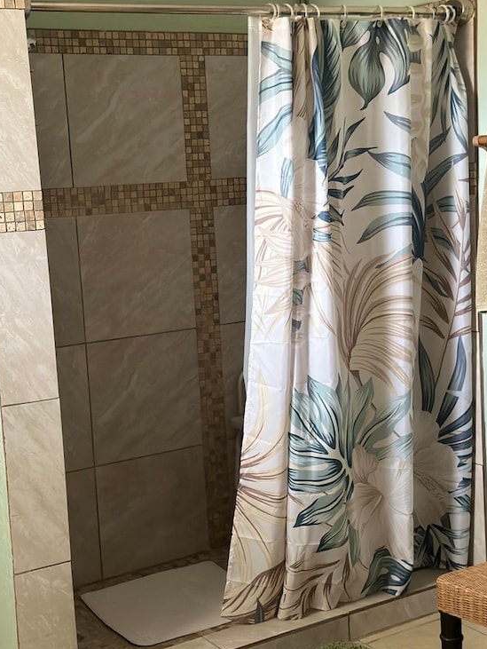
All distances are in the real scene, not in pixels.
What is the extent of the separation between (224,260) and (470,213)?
912 millimetres

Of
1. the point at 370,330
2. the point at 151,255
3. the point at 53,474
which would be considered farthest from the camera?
the point at 151,255

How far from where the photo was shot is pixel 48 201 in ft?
9.44

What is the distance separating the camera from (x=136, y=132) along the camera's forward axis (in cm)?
299

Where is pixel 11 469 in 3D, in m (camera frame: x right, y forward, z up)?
(-0.55, 2.12, -0.34)

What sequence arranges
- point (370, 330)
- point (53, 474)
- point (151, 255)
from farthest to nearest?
point (151, 255) > point (370, 330) > point (53, 474)

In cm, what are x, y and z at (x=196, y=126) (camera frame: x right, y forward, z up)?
(-16, 308, 68)

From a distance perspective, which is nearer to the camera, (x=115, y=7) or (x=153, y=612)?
(x=115, y=7)

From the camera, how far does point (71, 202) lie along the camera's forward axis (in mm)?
2910

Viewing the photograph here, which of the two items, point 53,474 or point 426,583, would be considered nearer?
point 53,474

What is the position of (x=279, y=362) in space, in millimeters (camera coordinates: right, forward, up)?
(97, 2412, -102)

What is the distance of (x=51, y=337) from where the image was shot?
2134 millimetres

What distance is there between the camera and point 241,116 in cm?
317

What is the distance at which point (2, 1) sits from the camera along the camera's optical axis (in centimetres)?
201

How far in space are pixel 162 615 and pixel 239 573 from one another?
332 millimetres

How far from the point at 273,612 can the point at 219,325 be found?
41.5 inches

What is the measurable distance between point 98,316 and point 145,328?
6.8 inches

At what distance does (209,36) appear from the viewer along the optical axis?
10.1ft

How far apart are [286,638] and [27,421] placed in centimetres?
95

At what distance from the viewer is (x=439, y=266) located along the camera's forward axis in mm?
2705

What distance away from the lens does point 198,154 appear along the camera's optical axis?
10.2 feet

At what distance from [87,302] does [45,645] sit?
1160 millimetres

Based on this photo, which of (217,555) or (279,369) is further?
(217,555)
